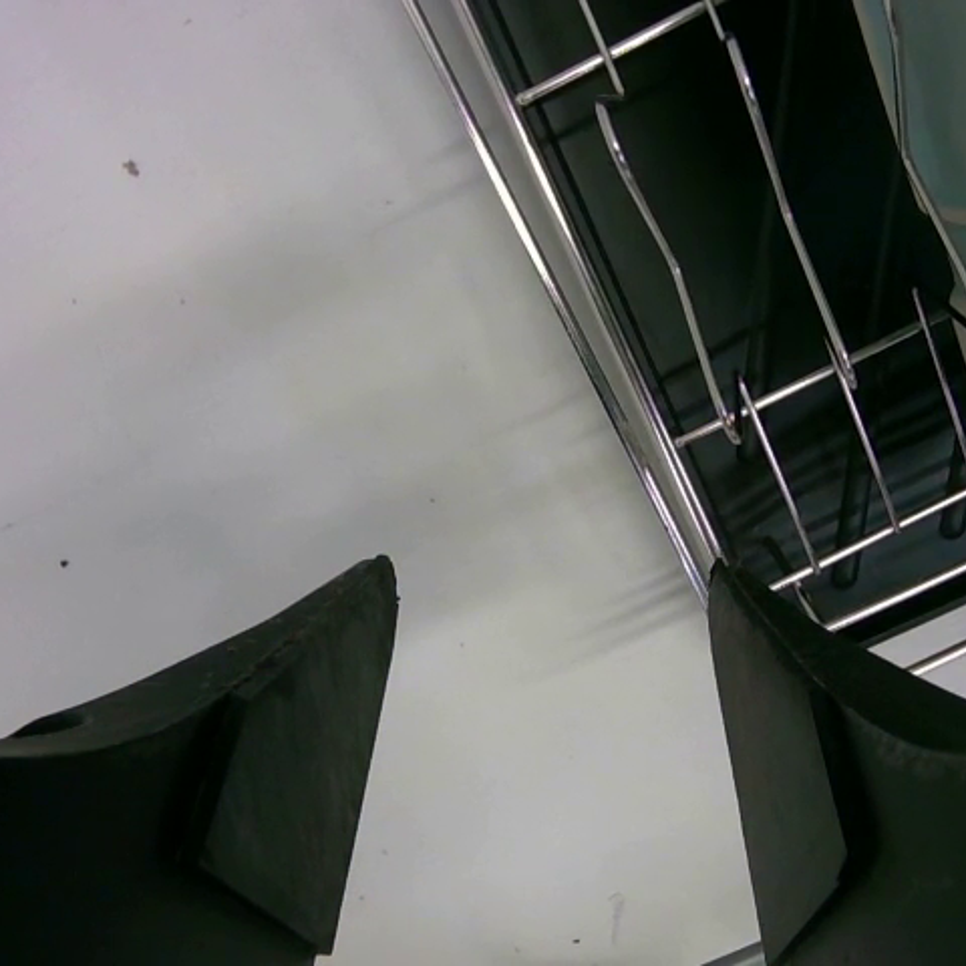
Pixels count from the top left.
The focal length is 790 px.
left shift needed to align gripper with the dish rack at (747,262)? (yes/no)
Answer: No.
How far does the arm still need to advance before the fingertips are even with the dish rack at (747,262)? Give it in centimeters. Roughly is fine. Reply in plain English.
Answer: In the gripper's forward direction, the gap from the tips to the dish rack at (747,262) measures 14 centimeters.
